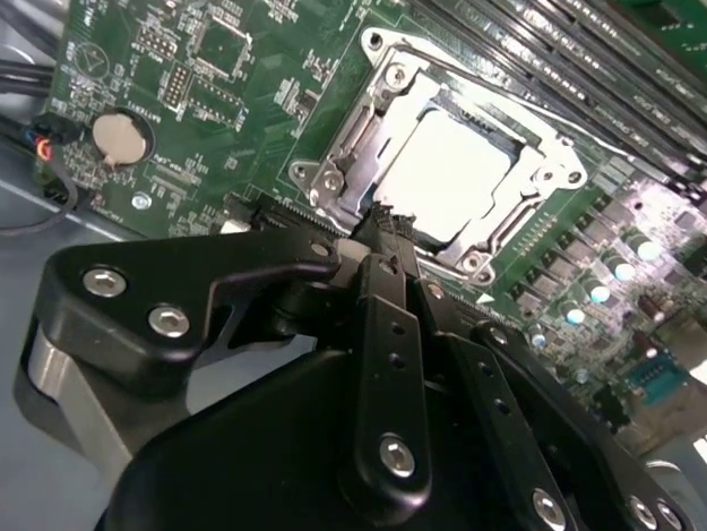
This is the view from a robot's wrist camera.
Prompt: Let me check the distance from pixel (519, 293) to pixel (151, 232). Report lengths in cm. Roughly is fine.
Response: 17 centimetres or so.

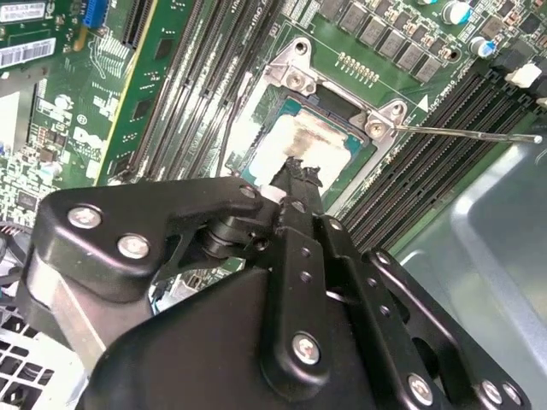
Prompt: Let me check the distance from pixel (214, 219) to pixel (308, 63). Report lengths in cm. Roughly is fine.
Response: 9 centimetres or so.

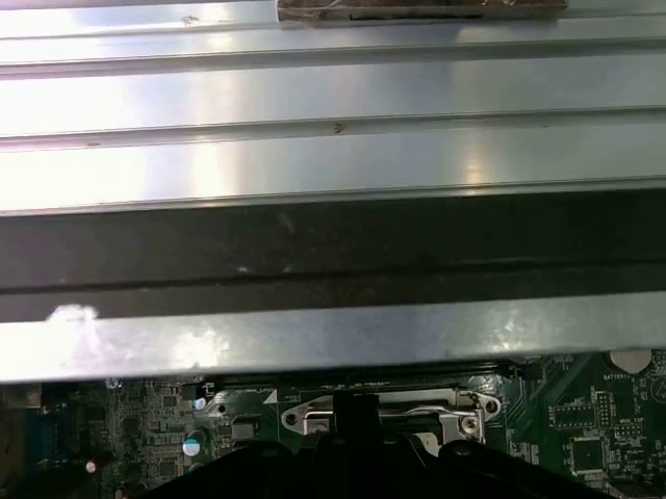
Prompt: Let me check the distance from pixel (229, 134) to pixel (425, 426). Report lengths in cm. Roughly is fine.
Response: 18 centimetres or so.

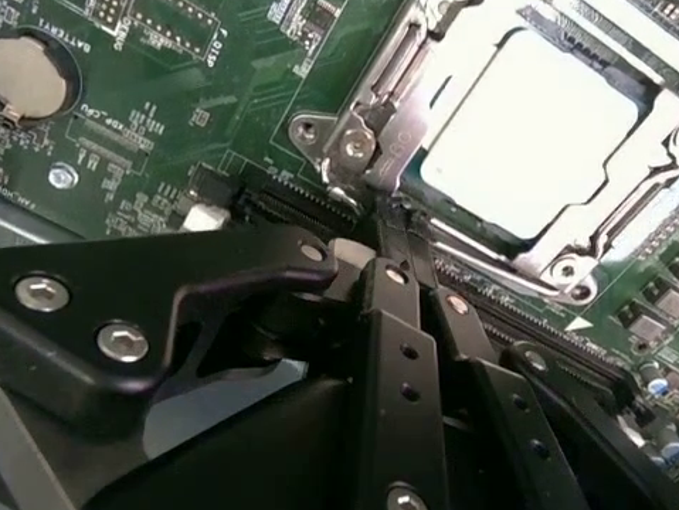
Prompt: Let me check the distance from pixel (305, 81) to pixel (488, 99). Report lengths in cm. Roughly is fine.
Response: 4 centimetres or so.

